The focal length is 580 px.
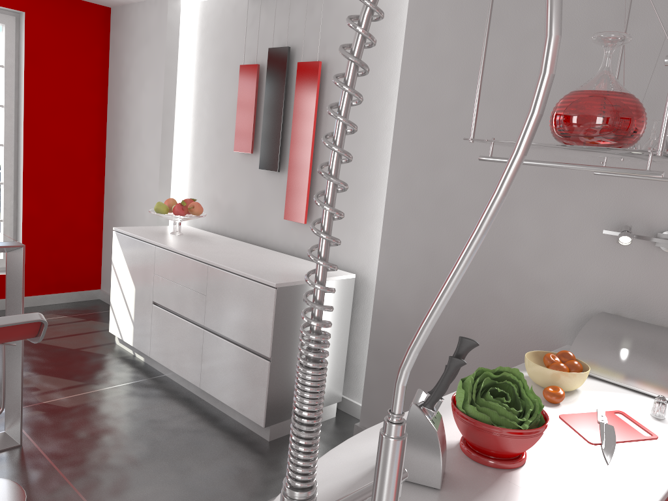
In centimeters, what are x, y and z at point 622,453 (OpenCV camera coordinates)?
(74, 52, 148)

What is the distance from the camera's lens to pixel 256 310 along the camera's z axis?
3058 millimetres

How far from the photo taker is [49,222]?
16.3ft

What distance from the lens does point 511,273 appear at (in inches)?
101

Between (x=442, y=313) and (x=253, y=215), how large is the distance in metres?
1.80

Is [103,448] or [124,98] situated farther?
[124,98]

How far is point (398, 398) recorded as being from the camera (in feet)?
1.78

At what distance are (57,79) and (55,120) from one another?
335mm

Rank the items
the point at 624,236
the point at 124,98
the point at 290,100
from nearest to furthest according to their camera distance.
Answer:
1. the point at 624,236
2. the point at 290,100
3. the point at 124,98

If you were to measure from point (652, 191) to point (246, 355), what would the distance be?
2.08m

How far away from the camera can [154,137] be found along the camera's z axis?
4604 mm

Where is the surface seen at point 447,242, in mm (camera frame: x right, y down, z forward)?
(545, -36, 2771)

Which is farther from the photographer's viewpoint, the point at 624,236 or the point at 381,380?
the point at 381,380

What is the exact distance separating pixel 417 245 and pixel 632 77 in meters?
1.18

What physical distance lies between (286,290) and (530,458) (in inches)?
70.0

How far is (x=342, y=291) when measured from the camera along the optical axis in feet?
10.9

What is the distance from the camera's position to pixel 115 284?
13.7 ft

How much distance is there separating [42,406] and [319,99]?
2414mm

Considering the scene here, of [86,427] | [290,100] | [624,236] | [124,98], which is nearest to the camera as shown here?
[624,236]

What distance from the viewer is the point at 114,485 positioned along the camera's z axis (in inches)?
102

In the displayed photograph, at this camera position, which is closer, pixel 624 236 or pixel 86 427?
pixel 624 236

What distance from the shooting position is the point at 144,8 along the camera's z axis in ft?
15.1

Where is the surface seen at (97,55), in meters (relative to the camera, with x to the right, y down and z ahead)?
(-2.04, -1.69, 5.00)
